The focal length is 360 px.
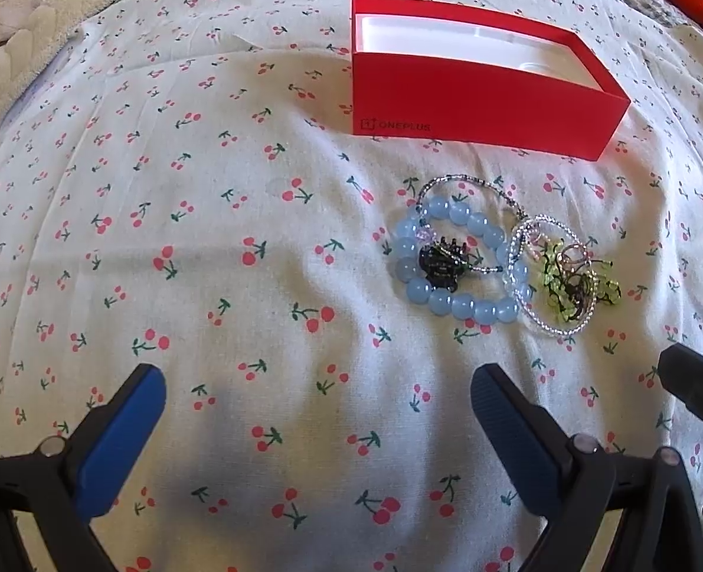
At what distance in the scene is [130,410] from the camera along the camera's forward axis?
0.259 feet

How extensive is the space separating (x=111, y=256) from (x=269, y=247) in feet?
0.30

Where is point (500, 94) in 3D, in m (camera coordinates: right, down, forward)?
(0.085, -0.103, 0.169)

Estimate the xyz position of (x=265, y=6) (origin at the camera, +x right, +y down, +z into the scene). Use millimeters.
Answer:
(-74, -261, 260)

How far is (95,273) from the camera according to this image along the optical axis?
16.4cm

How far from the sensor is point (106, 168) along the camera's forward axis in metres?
0.20

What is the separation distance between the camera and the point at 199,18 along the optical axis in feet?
0.85

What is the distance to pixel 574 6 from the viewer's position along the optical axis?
0.944 ft

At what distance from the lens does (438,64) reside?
15.7cm

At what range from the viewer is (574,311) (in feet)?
0.53

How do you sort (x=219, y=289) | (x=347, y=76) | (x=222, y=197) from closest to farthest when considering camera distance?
(x=219, y=289), (x=222, y=197), (x=347, y=76)

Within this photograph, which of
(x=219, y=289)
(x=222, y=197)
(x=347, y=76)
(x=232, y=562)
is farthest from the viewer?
(x=347, y=76)

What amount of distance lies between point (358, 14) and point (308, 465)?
10.55 inches

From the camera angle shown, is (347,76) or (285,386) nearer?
(285,386)

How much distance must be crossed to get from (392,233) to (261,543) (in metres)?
0.15

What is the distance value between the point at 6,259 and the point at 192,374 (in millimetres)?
199

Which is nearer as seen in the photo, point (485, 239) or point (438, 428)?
point (438, 428)

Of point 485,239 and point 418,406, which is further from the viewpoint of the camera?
point 485,239

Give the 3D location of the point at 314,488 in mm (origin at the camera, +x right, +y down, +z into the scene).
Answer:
(-13, 79, 125)

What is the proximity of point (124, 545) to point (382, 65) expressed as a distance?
0.855 ft

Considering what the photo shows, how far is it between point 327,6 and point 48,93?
1.112 feet

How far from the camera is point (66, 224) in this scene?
181mm

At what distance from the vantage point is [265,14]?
0.25 meters
